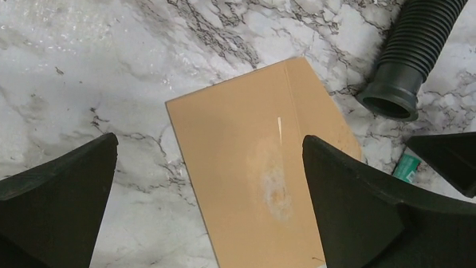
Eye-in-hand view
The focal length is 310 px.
which way to nudge the arm for the black ribbed tube near (434, 6), left or right Right
The black ribbed tube near (434, 6) — how far ahead of the fingertips along the approach axis? 6.8 inches
